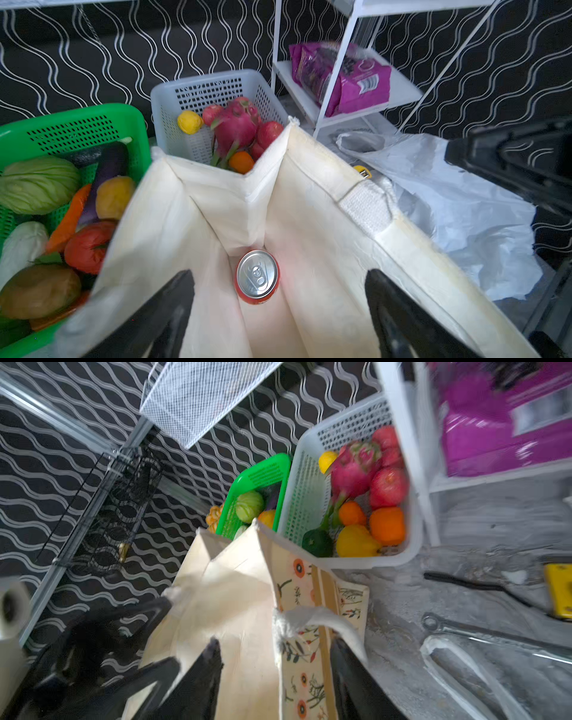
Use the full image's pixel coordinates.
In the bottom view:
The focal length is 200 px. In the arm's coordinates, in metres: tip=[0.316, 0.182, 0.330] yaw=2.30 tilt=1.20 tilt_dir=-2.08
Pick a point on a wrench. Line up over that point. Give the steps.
Wrench: pixel (464, 628)
Going straight down, the gripper lands at: (408, 672)
Offset right in the picture ≈ 0.085 m
Offset up in the picture ≈ 0.044 m
Picture right, in the arm's axes = (cos(yaw), sin(yaw)) = (cos(2.30), sin(2.30)) = (-0.666, 0.746)
Picture up, in the arm's axes = (-sin(yaw), cos(yaw)) = (-0.746, -0.666)
Move = offset right · picture right + offset up · picture up = 0.085 · (-0.666, 0.746) + 0.044 · (-0.746, -0.666) = (-0.089, 0.034) m
Target = tip + move = (0.316, 0.182) + (-0.089, 0.034) = (0.227, 0.216) m
Distance to move = √((-0.089)² + 0.034²) = 0.095 m
Lined up to begin with (within 0.02 m)? 0.095 ≥ 0.02, so no
